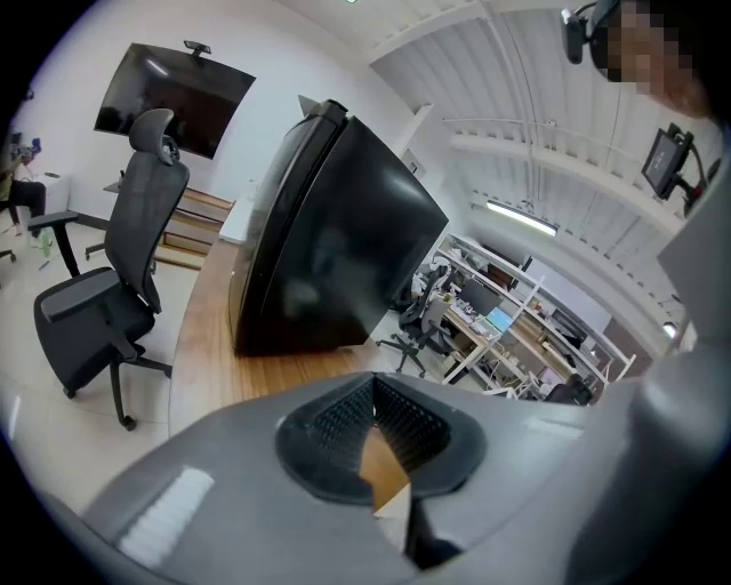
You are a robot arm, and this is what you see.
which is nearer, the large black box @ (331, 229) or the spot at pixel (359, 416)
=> The spot at pixel (359, 416).
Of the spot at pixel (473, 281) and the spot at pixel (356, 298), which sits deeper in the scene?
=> The spot at pixel (473, 281).
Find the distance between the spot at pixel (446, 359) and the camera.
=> 241.0 cm.
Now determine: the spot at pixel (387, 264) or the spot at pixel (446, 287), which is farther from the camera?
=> The spot at pixel (446, 287).
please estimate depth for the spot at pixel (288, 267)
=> 26.2 cm.
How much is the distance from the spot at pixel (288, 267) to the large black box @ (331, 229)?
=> 9.4 cm.
